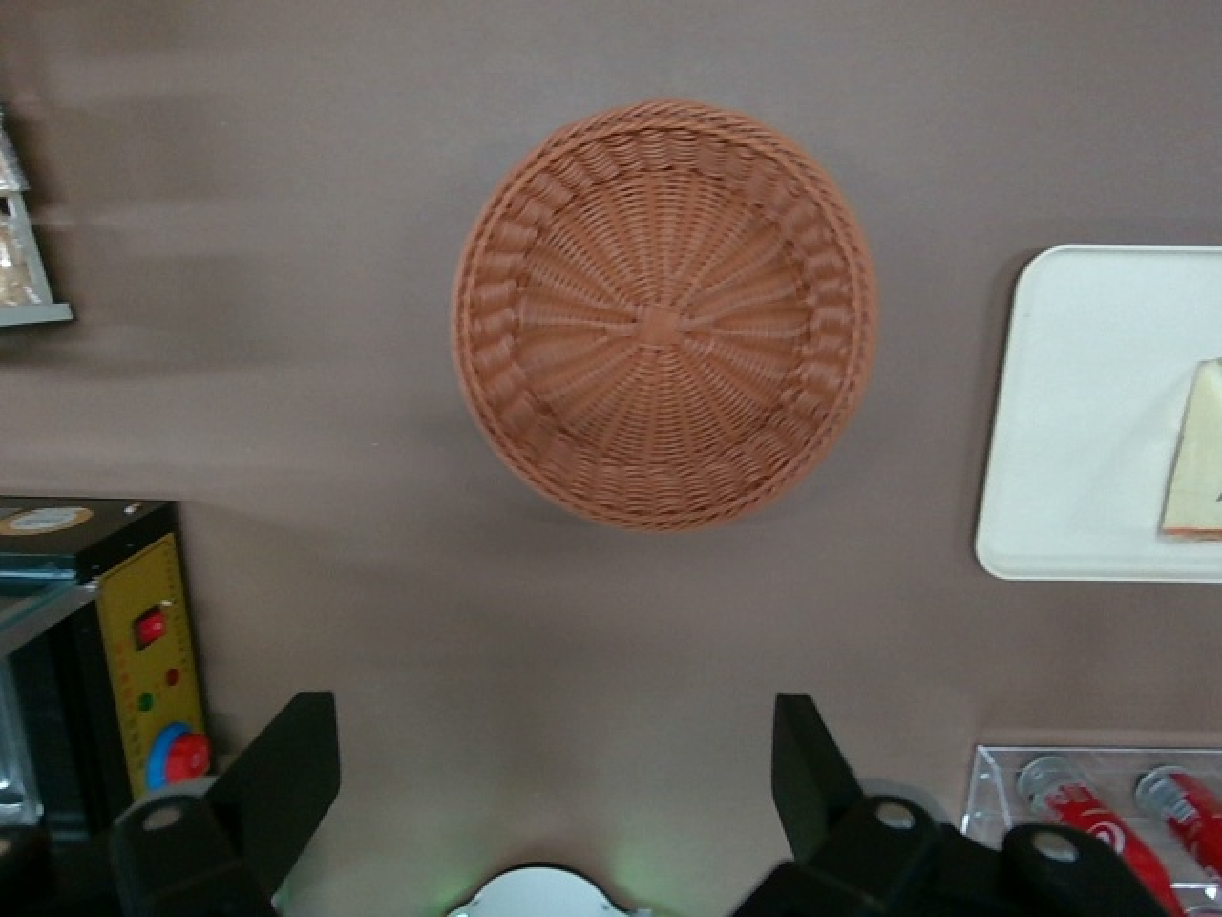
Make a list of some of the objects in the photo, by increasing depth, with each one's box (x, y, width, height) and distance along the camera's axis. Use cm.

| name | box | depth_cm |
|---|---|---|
| black and yellow machine | [0, 497, 210, 347] | 53.5 |
| round wicker basket | [454, 101, 422, 428] | 55.3 |
| white rectangular tray | [976, 245, 246, 338] | 56.4 |
| red soda can | [1018, 755, 168, 162] | 65.9 |

